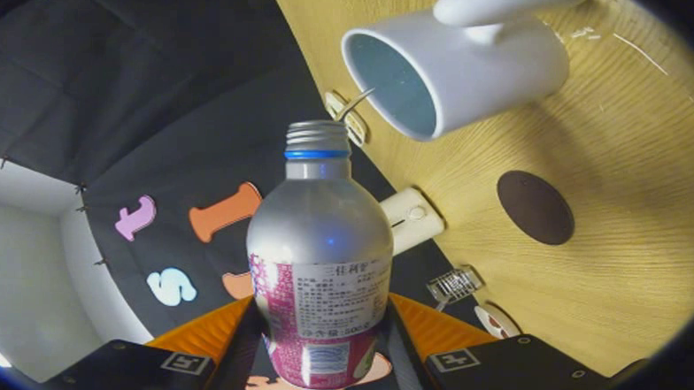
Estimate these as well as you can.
If the two objects switched spots, which would shift left in the camera's view, the silver bottle at x=318, y=240 or the white cup at x=459, y=60?
Answer: the white cup
Seen from the camera, in which direction would pushing the white cup at x=459, y=60 sideways never bring it nearer to the silver bottle at x=318, y=240: right or left?
Answer: right
If a level laser beam moves upward across the image from its bottom, which of the white cup at x=459, y=60 or the silver bottle at x=318, y=240 does it cross first?
Answer: the silver bottle
